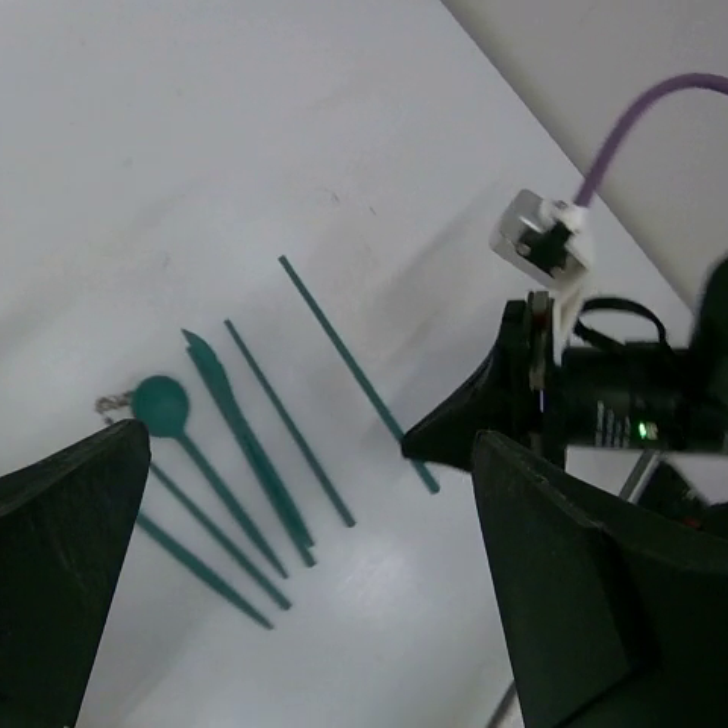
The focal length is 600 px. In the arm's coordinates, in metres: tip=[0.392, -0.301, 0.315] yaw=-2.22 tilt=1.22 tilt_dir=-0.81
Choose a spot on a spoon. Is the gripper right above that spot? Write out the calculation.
Spoon: pixel (160, 401)
Going straight down, the gripper lands at: (149, 510)
Gap right in the image ≈ -0.002 m
Gap up in the image ≈ 0.074 m
Image right, in the arm's axes = (cos(yaw), sin(yaw)) = (cos(-2.22), sin(-2.22)) = (-0.605, -0.797)
Image up, in the arm's axes = (-sin(yaw), cos(yaw)) = (0.797, -0.605)
Move = gap right * image right + gap up * image up = -0.002 * (-0.605, -0.797) + 0.074 * (0.797, -0.605) = (0.060, -0.043) m
Target = tip + move = (0.392, -0.301) + (0.060, -0.043) = (0.452, -0.344) m
Distance to move = sqrt(0.060^2 + (-0.043)^2) = 0.074 m
Lined up (within 0.02 m)? 0.074 >= 0.02, so no
